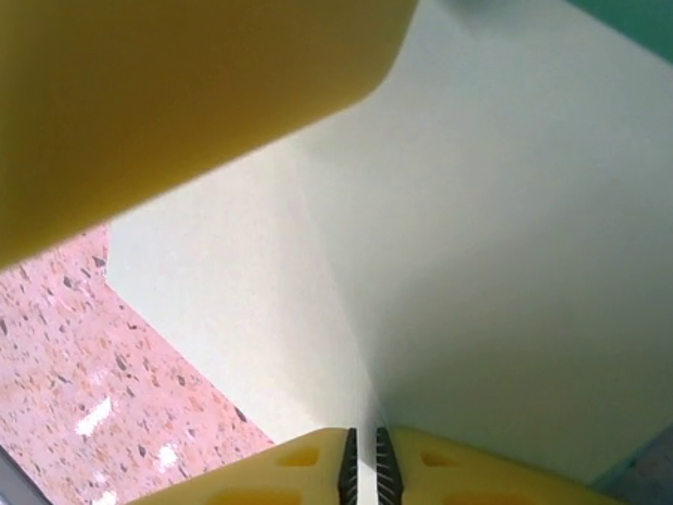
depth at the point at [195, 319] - 11.4 centimetres
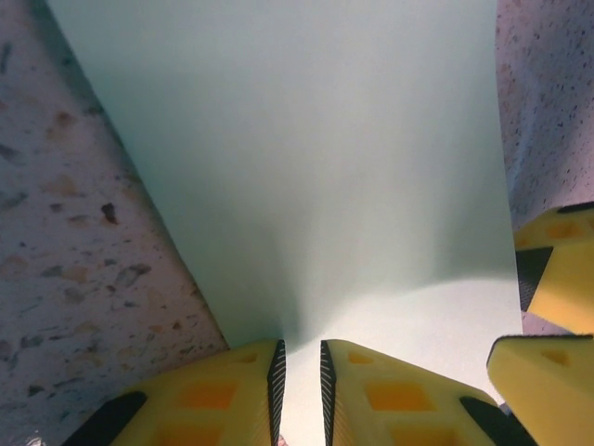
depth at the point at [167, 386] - 6.5 centimetres
